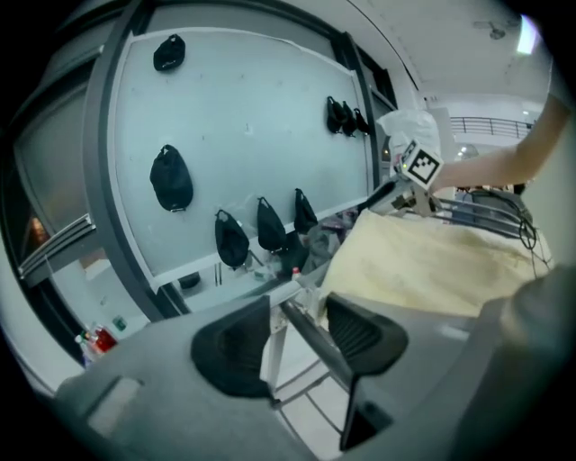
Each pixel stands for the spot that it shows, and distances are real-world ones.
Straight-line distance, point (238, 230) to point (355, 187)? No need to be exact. approx. 0.94 m
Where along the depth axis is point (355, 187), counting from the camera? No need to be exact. approx. 1.03 m
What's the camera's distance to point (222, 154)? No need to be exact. approx. 0.48 m
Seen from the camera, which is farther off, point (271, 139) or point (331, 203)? point (331, 203)
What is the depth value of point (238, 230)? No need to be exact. approx. 0.55 m
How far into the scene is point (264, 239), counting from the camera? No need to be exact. approx. 0.62 m
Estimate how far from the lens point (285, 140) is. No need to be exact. approx. 0.62 m
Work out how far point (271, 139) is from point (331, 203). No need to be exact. approx. 0.55 m
